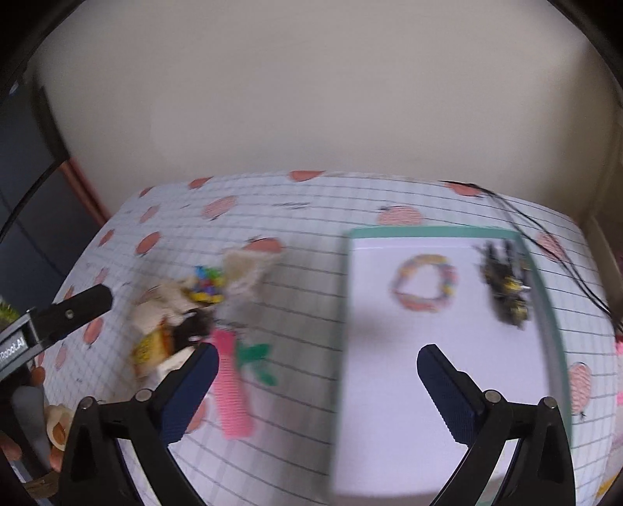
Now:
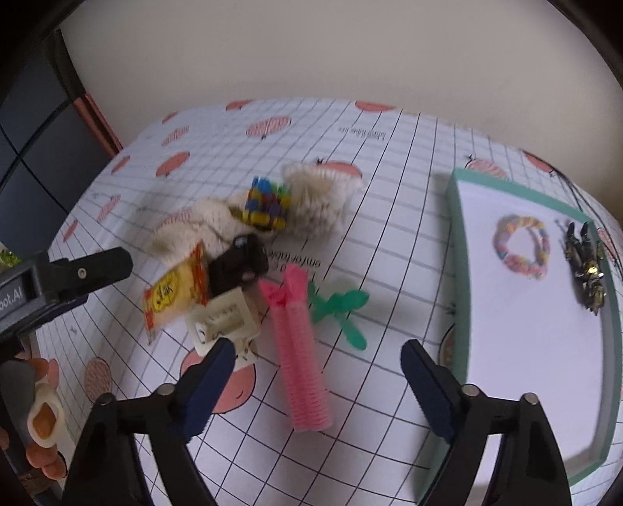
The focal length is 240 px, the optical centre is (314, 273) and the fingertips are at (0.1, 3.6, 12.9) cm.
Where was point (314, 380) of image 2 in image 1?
[238, 407]
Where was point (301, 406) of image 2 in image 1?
[229, 424]
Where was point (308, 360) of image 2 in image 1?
[234, 394]
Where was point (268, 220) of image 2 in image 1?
[208, 297]
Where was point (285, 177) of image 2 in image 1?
[223, 260]
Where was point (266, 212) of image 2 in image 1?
[206, 292]
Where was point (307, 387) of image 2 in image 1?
[233, 412]
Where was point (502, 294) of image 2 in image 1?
[396, 333]
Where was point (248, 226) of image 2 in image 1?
[195, 303]
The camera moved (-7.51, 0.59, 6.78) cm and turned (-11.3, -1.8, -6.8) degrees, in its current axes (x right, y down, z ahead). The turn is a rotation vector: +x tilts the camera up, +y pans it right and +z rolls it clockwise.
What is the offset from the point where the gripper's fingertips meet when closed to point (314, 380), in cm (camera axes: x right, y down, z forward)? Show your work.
Match in image 1: (238, 407)
Lens distortion: too large to triangulate
Estimated depth: about 13.1 cm
Right of the camera: about 0.0 cm
Down from the camera: about 6.3 cm
From the fingertips = (right, down, depth) - fingertips = (0.0, 6.3, 13.1) - (0.1, 3.6, 12.9) = (-0.1, 2.7, 0.2) cm
Is that point where the fingertips would close? no
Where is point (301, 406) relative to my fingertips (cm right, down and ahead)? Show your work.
Match in image 1: (229, 424)
Lens distortion: too large to triangulate
Estimated depth: about 12.6 cm
Right of the camera: about -0.8 cm
Down from the camera: about 7.9 cm
From the fingertips = (right, down, depth) - fingertips = (-0.8, 7.9, 12.6) - (0.1, 3.6, 12.9) = (-0.9, 4.3, -0.3) cm
Is that point where the fingertips would close? no
